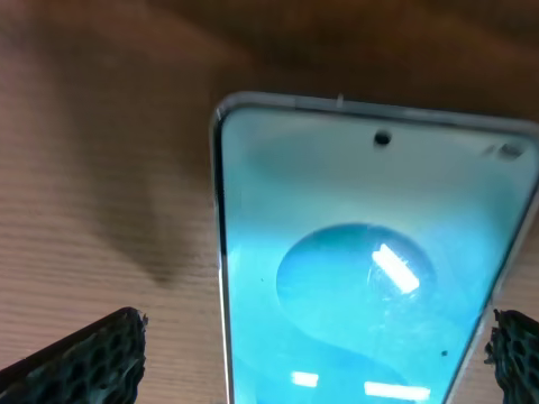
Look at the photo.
> fingertips—the phone at (375, 269) distance? A rough figure will do. Answer in a sentence.
The phone at (375, 269) lies roughly 1 inch from the fingertips.
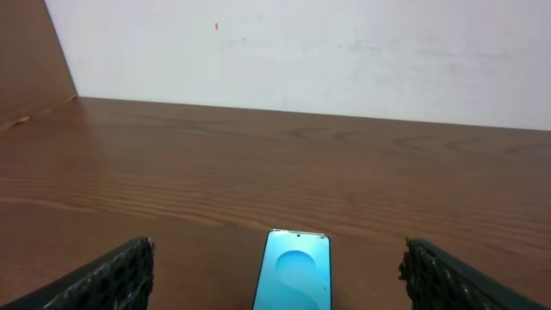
> fingertips—the phone at (294, 276) distance? A rough figure will do. Answer in a sentence.
The phone at (294, 276) lies roughly 8 inches from the fingertips.
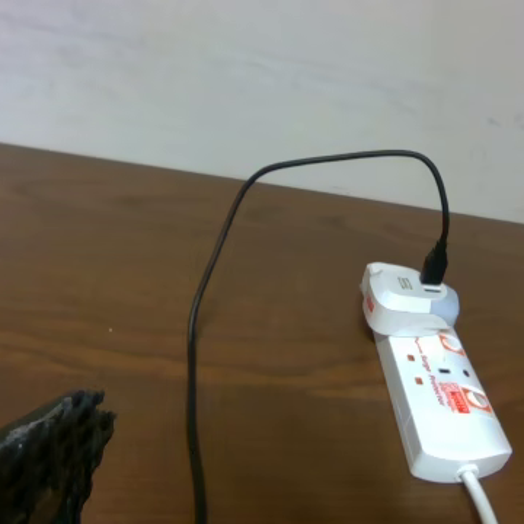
> fingertips—the socket at (447, 401) distance? A rough figure will do. Answer in a sentence.
The socket at (447, 401) lies roughly 9 inches from the fingertips.
